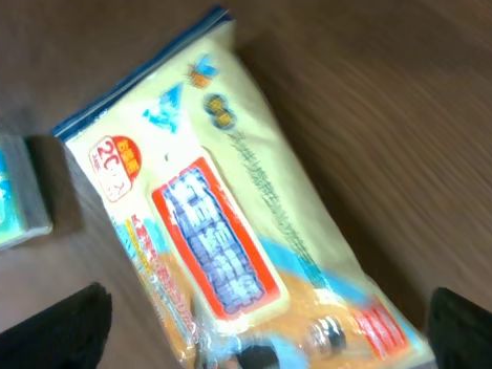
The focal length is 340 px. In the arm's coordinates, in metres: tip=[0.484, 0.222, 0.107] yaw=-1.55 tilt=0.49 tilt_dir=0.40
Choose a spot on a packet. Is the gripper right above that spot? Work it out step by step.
Packet: pixel (266, 299)
Where the gripper would land: (298, 252)
Gap right in the picture ≈ -0.017 m
Gap up in the picture ≈ -0.026 m
Picture right, in the arm's axes = (cos(yaw), sin(yaw)) = (cos(-1.55), sin(-1.55)) = (0.021, -1.000)
Picture up, in the arm's axes = (-sin(yaw), cos(yaw)) = (1.000, 0.021)
Move = gap right × picture right + gap up × picture up = -0.017 × (0.021, -1.000) + (-0.026) × (1.000, 0.021) = (-0.026, 0.016) m
Goal = tip + move = (0.484, 0.222) + (-0.026, 0.016) = (0.458, 0.238) m
Length of the move = √((-0.026)² + 0.016²) = 0.031 m
Lined up (within 0.02 m)? 0.031 ≥ 0.02, so no
